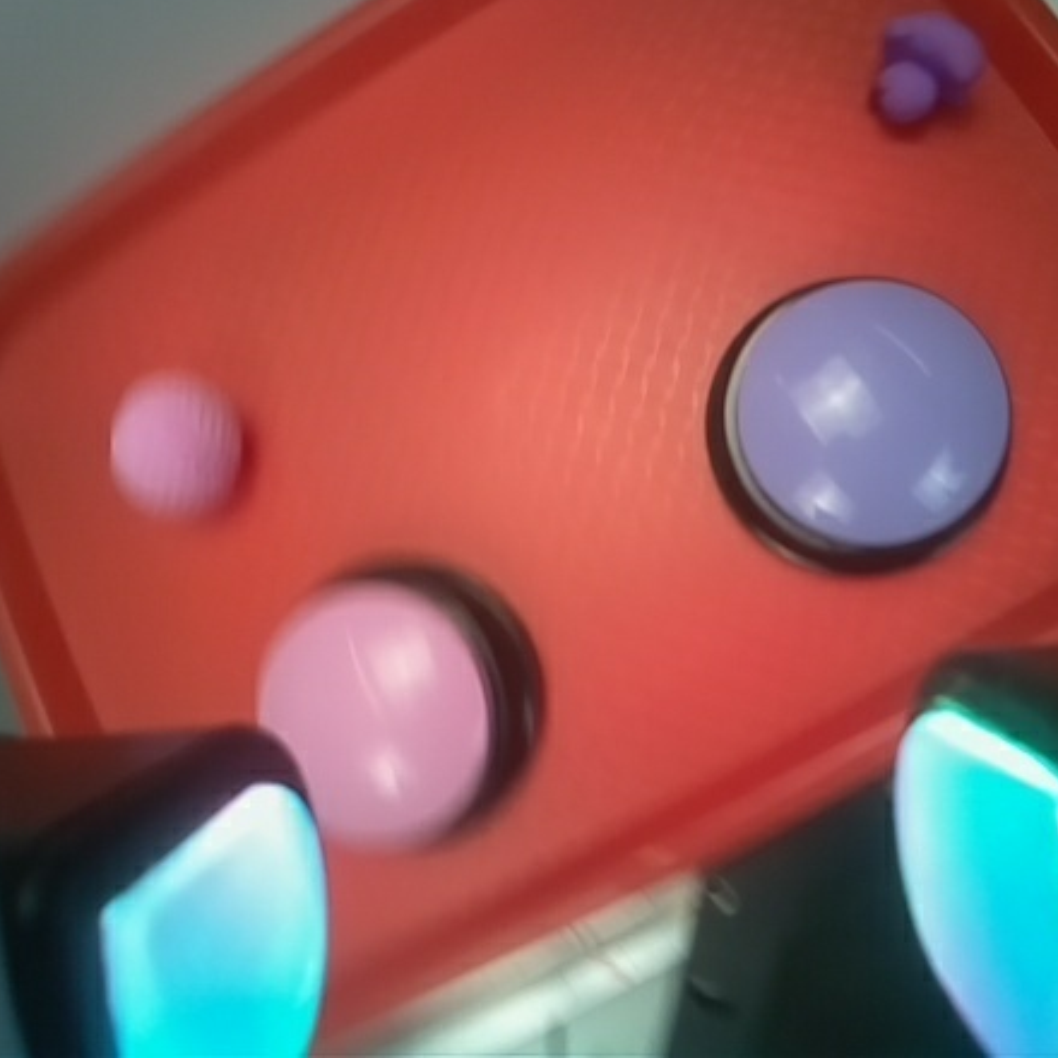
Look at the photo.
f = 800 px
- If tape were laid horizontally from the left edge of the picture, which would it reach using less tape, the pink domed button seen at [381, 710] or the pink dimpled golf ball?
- the pink dimpled golf ball
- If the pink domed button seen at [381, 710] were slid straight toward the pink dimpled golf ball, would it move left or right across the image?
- left
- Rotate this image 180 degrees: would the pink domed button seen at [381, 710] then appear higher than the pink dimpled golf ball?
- yes
